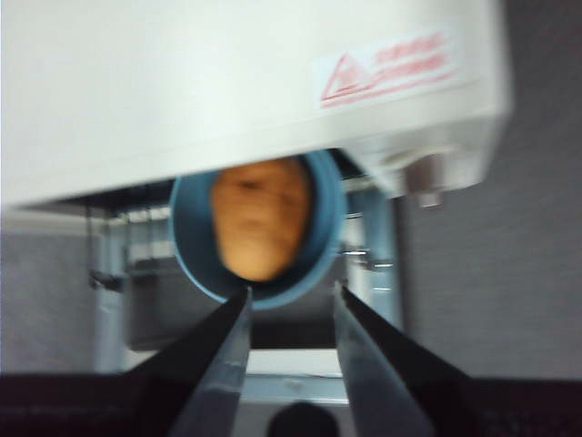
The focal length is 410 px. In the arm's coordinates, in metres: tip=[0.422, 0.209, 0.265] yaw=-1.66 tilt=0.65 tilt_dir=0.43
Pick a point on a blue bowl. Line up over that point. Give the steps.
Blue bowl: at (191, 220)
Spot straight below the gripper: (385, 296)
Gap right in the picture ≈ -0.121 m
Gap up in the picture ≈ 0.050 m
Picture right, in the arm's axes = (cos(yaw), sin(yaw)) = (cos(-1.66), sin(-1.66)) = (-0.089, -0.996)
Picture up, in the arm's axes = (-sin(yaw), cos(yaw)) = (0.996, -0.089)
Move = gap right · picture right + gap up · picture up = -0.121 · (-0.089, -0.996) + 0.050 · (0.996, -0.089) = (0.061, 0.116) m
New position = tip + move = (0.422, 0.209) + (0.061, 0.116) = (0.483, 0.325) m
Length of the move = √(0.061² + 0.116²) = 0.131 m
Already lined up (within 0.02 m)? 0.131 ≥ 0.02, so no
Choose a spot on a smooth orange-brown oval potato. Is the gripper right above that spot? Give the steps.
Smooth orange-brown oval potato: at (259, 199)
Spot straight below the gripper: (385, 296)
Gap right in the picture ≈ -0.057 m
Gap up in the picture ≈ 0.056 m
Picture right, in the arm's axes = (cos(yaw), sin(yaw)) = (cos(-1.66), sin(-1.66)) = (-0.089, -0.996)
Picture up, in the arm's axes = (-sin(yaw), cos(yaw)) = (0.996, -0.089)
Move = gap right · picture right + gap up · picture up = -0.057 · (-0.089, -0.996) + 0.056 · (0.996, -0.089) = (0.061, 0.052) m
New position = tip + move = (0.422, 0.209) + (0.061, 0.052) = (0.483, 0.261) m
Length of the move = √(0.061² + 0.052²) = 0.080 m
Lined up (within 0.02 m)? 0.080 ≥ 0.02, so no
